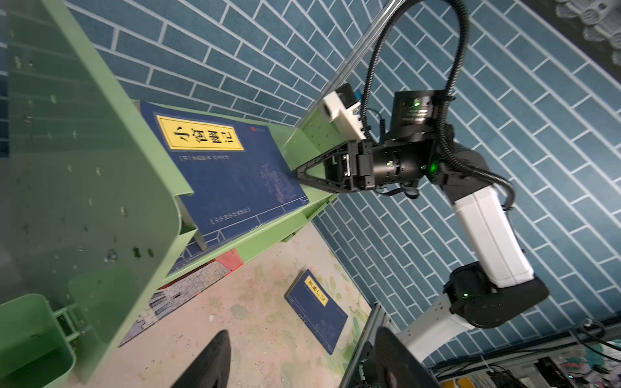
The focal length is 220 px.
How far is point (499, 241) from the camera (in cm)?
29.3
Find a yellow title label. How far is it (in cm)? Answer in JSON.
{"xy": [188, 135], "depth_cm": 21.1}
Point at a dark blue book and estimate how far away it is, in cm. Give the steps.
Pixel: (309, 299)
Opposite edges: (296, 281), (339, 336)
Size in pixels = √((339 - 296)² + (336 - 281)²) = 70 px
Real size ≈ 19.0 cm
Depth = focal length × real size / size in pixels = 220 × 19.0 / 70 = 59.7 cm
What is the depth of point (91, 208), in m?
0.157
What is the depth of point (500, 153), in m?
0.619
